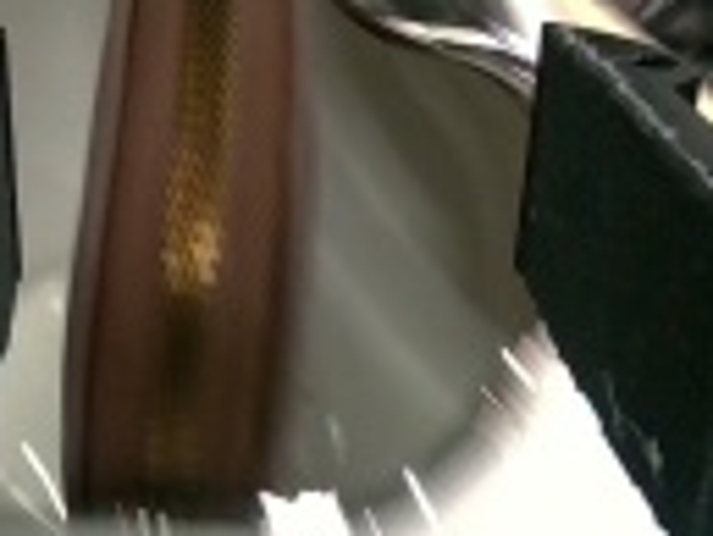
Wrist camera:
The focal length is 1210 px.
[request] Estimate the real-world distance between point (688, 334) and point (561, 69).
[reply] around 0.034 m
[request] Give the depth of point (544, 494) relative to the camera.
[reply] around 0.245 m
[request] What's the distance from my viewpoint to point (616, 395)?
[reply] around 0.104 m
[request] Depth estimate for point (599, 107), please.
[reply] around 0.104 m
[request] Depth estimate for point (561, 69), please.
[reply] around 0.115 m
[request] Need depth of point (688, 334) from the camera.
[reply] around 0.091 m
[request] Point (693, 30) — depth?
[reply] around 1.458 m
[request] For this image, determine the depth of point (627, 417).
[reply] around 0.102 m
